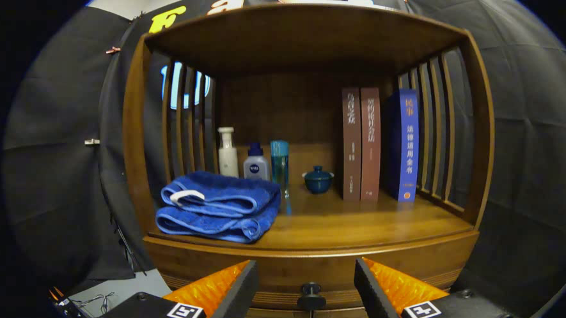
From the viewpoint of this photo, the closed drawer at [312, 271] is 222 mm away.
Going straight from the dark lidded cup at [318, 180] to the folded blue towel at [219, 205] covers 246 mm.
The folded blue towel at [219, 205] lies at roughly 282 mm from the camera.
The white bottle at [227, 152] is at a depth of 470 mm.
